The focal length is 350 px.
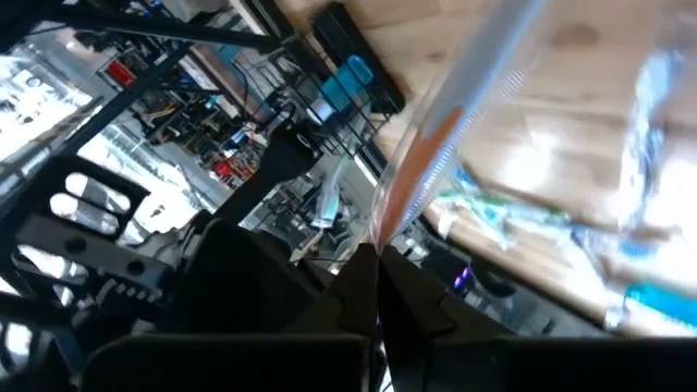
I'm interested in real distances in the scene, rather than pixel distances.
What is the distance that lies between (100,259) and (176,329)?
40 millimetres

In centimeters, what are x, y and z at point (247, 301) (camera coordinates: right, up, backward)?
(-3.9, -3.9, -13.3)

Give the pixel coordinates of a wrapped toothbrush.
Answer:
(436, 142)

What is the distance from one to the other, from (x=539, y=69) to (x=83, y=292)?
11.97 inches

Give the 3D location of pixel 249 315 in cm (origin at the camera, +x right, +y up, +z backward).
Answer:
(-3.7, -4.3, -13.1)

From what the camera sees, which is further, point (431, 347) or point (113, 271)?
point (113, 271)

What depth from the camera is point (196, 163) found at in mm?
3502

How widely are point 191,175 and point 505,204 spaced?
3570mm

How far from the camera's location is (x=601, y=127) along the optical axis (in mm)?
259

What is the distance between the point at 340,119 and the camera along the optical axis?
0.445 metres

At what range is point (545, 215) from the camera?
0.396 meters

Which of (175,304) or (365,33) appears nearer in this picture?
(175,304)

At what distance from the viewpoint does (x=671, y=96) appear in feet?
0.673

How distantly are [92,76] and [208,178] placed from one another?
4.549ft

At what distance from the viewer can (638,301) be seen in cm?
38.8

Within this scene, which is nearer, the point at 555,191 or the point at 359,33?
the point at 555,191

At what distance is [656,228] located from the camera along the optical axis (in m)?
0.296

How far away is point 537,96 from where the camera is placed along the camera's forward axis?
0.282 m
